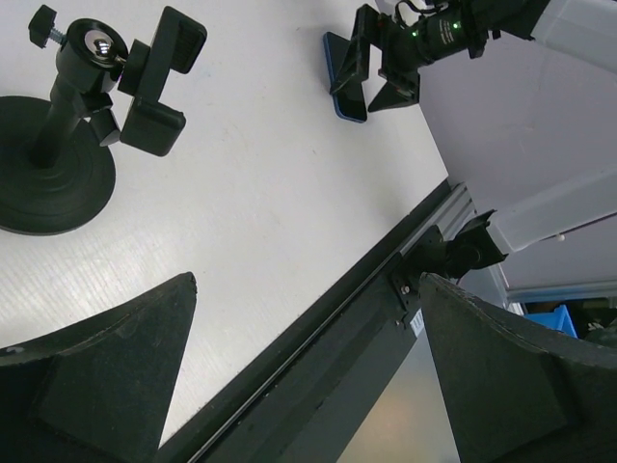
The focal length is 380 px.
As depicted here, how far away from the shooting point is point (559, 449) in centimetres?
6.8

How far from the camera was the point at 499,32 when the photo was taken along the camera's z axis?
1.474 ft

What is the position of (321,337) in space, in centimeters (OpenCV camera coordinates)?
(1.3, 12.4, 47.1)

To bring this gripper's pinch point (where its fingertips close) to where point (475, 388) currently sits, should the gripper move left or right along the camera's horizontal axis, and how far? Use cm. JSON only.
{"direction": "right", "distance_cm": 4.5}

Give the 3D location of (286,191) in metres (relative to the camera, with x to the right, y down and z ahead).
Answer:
(-0.031, -0.059, 0.483)

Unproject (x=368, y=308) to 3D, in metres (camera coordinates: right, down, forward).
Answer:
(0.082, 0.101, 0.542)

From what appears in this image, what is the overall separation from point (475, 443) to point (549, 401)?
0.039 meters

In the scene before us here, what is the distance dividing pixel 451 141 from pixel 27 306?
80.4 cm

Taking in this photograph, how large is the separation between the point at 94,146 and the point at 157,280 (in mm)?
129

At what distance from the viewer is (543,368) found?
0.069 m

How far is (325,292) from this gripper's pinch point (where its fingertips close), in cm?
35.1

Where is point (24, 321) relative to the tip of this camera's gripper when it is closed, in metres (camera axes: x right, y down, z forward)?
(-0.210, 0.045, 0.127)

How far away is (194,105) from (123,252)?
0.597 feet

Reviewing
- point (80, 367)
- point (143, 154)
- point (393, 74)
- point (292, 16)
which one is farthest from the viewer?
point (292, 16)

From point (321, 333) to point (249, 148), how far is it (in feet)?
0.802

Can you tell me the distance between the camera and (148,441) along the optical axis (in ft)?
0.349

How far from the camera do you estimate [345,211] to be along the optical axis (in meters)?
0.554

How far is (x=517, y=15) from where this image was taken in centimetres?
41.5

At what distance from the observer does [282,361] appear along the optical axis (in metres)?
0.428

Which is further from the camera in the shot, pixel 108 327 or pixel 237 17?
pixel 237 17

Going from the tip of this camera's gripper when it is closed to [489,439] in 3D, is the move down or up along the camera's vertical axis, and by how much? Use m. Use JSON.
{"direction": "down", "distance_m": 0.032}

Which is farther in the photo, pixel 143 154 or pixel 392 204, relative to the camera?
pixel 392 204

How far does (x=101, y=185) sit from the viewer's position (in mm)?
322

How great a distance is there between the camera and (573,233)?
775 mm

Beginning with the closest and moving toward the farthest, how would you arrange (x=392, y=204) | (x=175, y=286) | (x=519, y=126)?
(x=175, y=286), (x=392, y=204), (x=519, y=126)

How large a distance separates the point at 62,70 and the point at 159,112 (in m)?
0.059

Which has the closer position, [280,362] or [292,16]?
[280,362]
